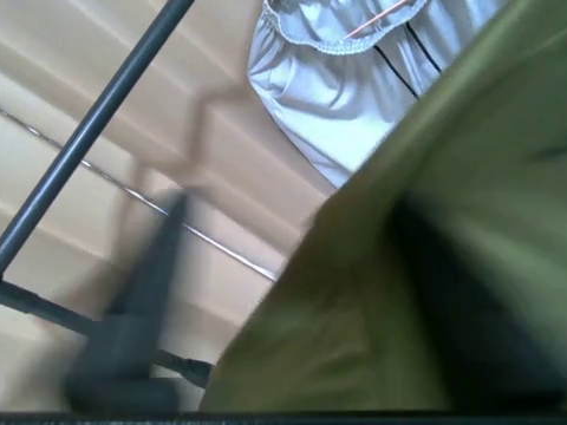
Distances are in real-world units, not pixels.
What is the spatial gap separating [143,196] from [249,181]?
7.81 inches

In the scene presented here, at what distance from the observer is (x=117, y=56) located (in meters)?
0.553

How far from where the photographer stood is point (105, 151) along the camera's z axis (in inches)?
22.21

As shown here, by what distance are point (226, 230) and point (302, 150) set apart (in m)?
0.209

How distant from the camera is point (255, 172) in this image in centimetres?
72.0

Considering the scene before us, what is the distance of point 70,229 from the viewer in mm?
584

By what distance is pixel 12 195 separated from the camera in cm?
53.1

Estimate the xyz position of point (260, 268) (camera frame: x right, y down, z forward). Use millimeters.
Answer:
(-48, 111, 757)

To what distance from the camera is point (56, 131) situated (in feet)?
1.713

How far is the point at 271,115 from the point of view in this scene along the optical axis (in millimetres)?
682

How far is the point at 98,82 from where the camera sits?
554 millimetres

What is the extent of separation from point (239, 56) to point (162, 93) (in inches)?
5.76

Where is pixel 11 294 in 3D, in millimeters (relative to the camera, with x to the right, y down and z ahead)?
(-297, 89, 397)

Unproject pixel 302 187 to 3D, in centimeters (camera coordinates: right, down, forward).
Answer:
(3.6, -5.0, 77.9)

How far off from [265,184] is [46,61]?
0.401 meters

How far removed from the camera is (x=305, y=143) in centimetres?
71.4

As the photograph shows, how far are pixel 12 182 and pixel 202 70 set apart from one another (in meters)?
0.333

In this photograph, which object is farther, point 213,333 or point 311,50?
point 213,333

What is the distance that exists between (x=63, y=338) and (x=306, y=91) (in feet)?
1.899

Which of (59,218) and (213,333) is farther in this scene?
(213,333)

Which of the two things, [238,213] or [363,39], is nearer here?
[363,39]
